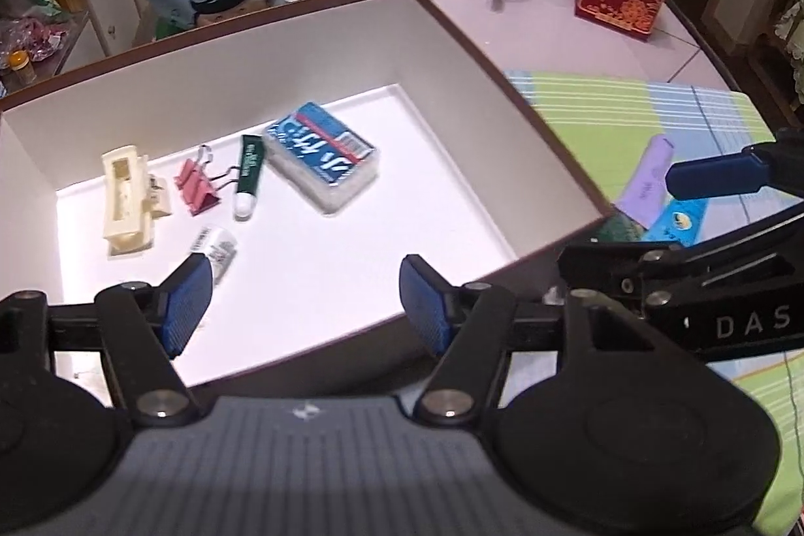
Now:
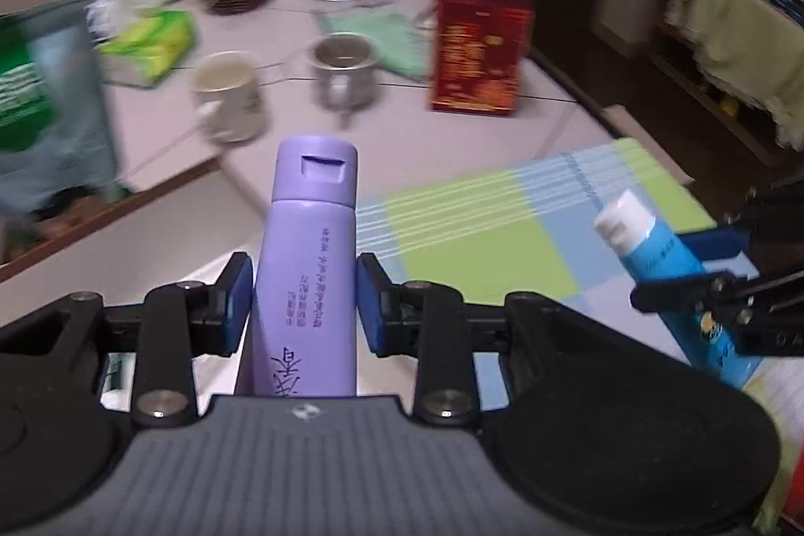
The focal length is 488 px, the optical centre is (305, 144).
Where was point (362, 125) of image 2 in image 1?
[513, 12]
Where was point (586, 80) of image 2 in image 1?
hidden
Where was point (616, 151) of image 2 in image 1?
[732, 99]
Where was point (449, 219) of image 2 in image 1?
[588, 107]
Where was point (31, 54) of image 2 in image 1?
out of view
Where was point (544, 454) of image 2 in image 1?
on the gripper
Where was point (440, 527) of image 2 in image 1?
on the gripper
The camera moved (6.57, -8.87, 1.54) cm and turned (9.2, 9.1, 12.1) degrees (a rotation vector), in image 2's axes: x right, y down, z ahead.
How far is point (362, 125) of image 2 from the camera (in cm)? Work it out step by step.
In image 1: (513, 12)
Lens distortion: too large to triangulate
Estimated depth ≈ 58.2 cm
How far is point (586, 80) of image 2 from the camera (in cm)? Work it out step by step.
In image 1: hidden, so can't triangulate
Estimated depth ≈ 181.2 cm
